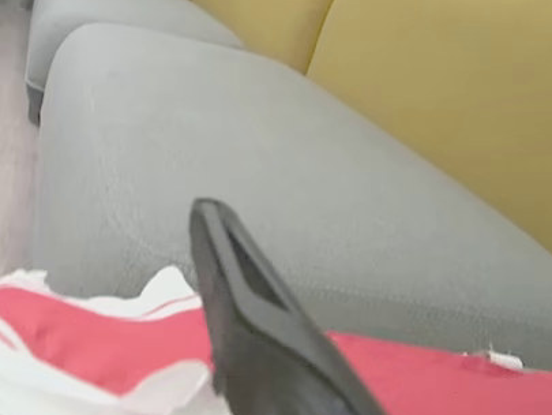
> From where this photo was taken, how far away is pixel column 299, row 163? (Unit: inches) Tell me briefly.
The camera is 32.0in from pixel column 299, row 163.
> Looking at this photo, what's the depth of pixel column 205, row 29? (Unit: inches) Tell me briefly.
71.2in from the camera.
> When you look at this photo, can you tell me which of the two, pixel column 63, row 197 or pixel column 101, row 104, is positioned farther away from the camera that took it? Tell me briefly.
pixel column 101, row 104
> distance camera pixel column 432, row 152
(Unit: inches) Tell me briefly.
I'd estimate 47.3in.
